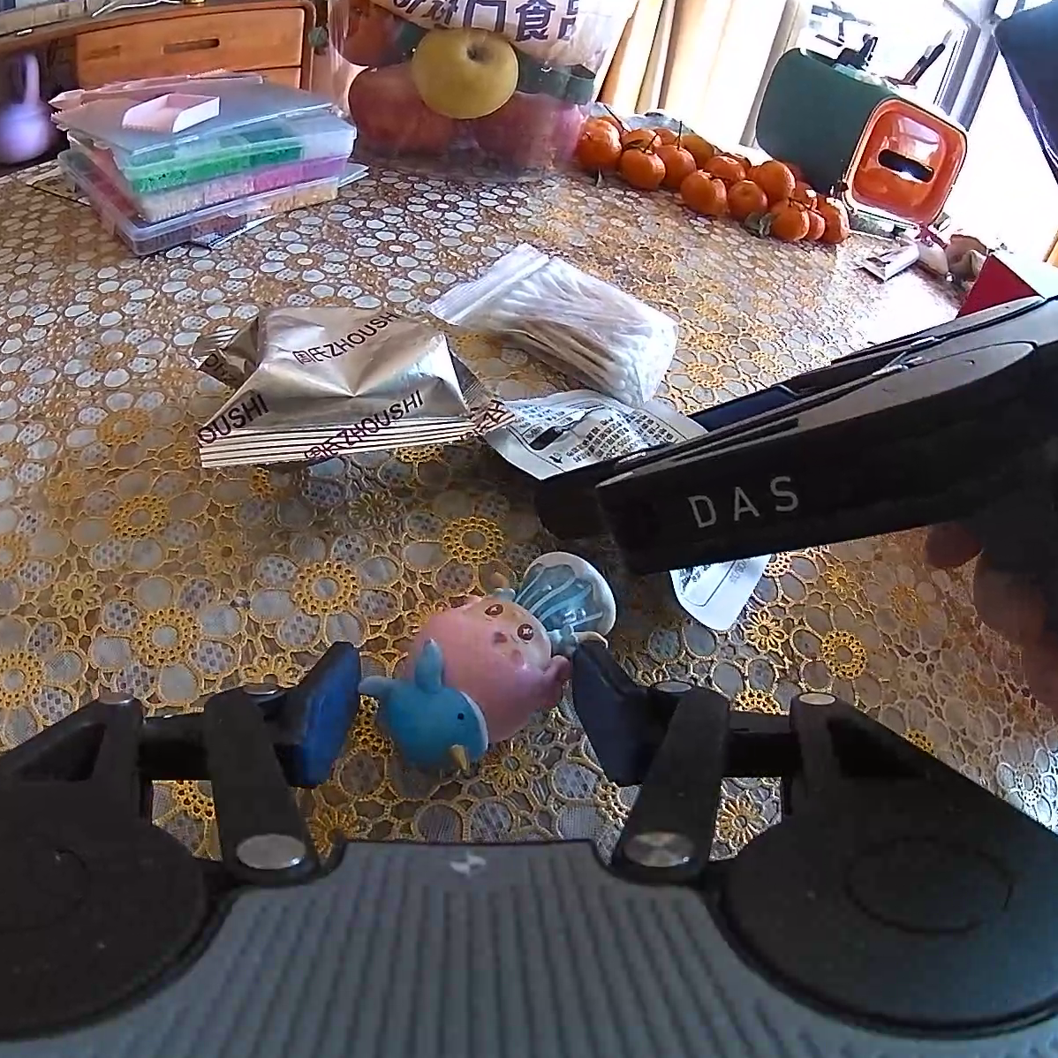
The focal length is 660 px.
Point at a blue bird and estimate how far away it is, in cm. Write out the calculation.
Location: (430, 721)
Endpoints: (404, 678), (466, 772)
Span in pixels = √((466 − 404)² + (772 − 678)²) = 113 px
Physical span ≈ 2.4 cm
Distance = focal length × physical span / span in pixels = 660 × 2.4 / 113 = 14.0 cm
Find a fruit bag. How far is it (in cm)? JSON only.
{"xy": [470, 55], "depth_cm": 33.7}
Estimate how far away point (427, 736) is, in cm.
13.1
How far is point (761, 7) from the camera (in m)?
1.155
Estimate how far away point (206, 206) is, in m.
0.305
